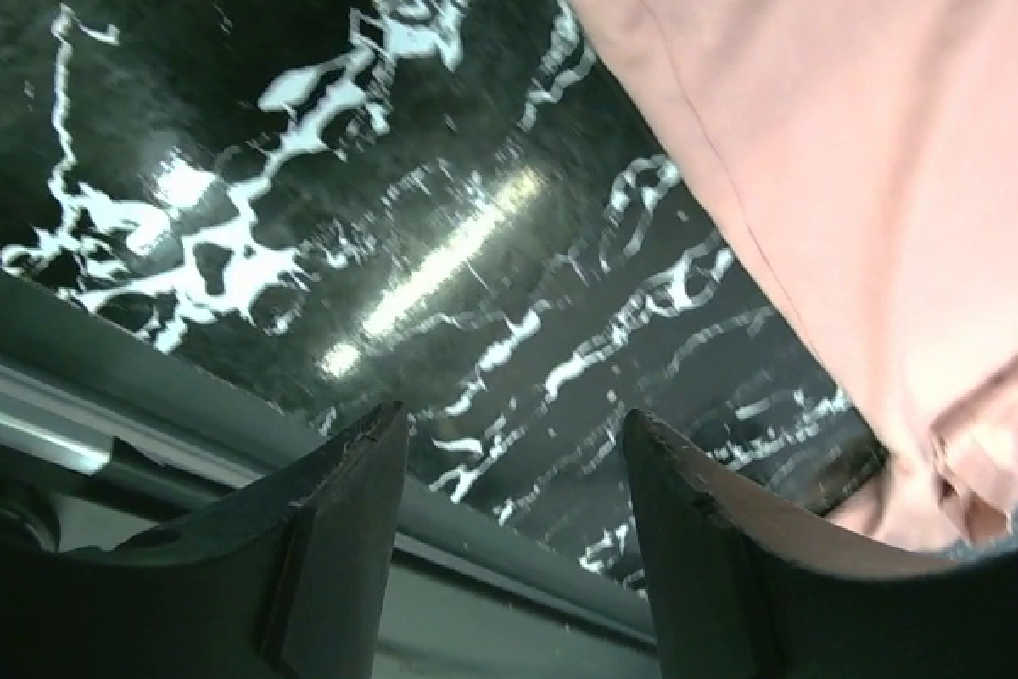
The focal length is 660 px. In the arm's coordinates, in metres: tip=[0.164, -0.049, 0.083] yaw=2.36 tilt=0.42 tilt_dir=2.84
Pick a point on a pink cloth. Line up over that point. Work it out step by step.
Pink cloth: at (852, 90)
Going straight down, the gripper lands at: (424, 253)
Offset right in the image: about 0.152 m
Offset up in the image: about 0.035 m
Image right, in the arm's axes = (cos(yaw), sin(yaw)) = (cos(2.36), sin(2.36)) = (-0.710, 0.704)
Image up, in the arm's axes = (-sin(yaw), cos(yaw)) = (-0.704, -0.710)
Move = offset right * image right + offset up * image up = 0.152 * (-0.710, 0.704) + 0.035 * (-0.704, -0.710) = (-0.133, 0.082) m
Target = tip + move = (0.164, -0.049) + (-0.133, 0.082) = (0.031, 0.033) m
Length of the move = sqrt((-0.133)^2 + 0.082^2) = 0.156 m
Lined up already (within 0.02 m)? 0.156 >= 0.02, so no
